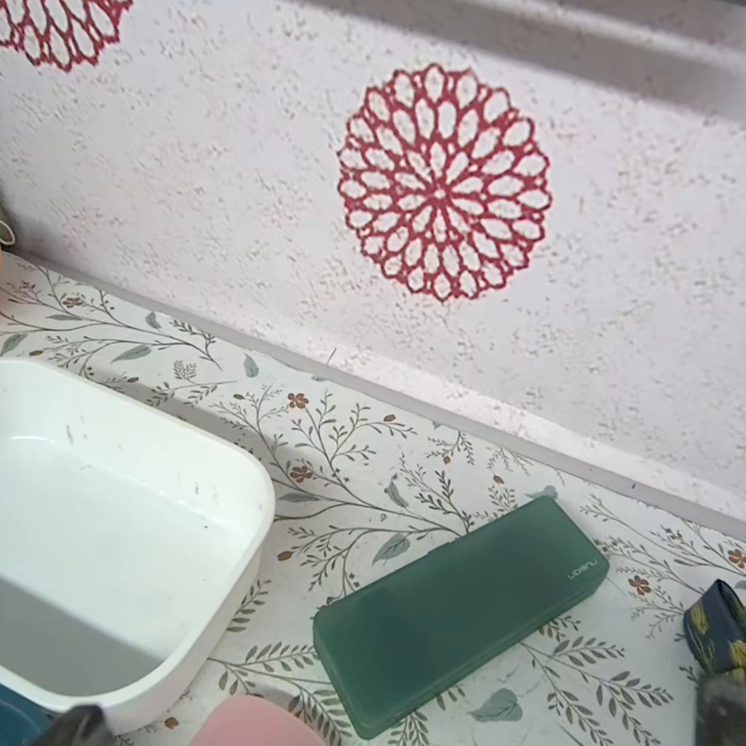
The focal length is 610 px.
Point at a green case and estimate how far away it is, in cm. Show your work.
Pixel: (460, 626)
Opposite edges: (330, 681), (589, 539)
Span in pixels = √((589 − 330)² + (681 − 539)²) = 295 px
True span ≈ 19.8 cm
Depth = focal length × true span ÷ span in pixels = 610 × 19.8 ÷ 295 = 40.9 cm
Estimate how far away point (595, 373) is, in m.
0.508
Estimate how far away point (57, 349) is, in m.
0.524
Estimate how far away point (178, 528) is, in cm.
41.5
